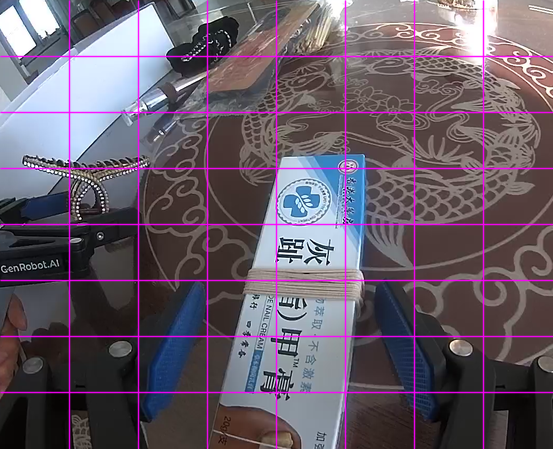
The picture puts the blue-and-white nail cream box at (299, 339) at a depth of 9.8 cm.
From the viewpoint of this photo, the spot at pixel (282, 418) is 8.3 cm away.
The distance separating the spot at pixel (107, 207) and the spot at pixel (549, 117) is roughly 29.3 cm.
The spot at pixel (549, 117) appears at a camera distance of 14.2 cm.
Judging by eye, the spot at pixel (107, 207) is 18.7 cm from the camera.
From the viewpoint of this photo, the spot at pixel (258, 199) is 18.4 cm away.
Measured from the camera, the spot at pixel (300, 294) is 10.8 cm away.
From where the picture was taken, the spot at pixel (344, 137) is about 19.2 cm away.
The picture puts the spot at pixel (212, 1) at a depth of 345.9 cm.
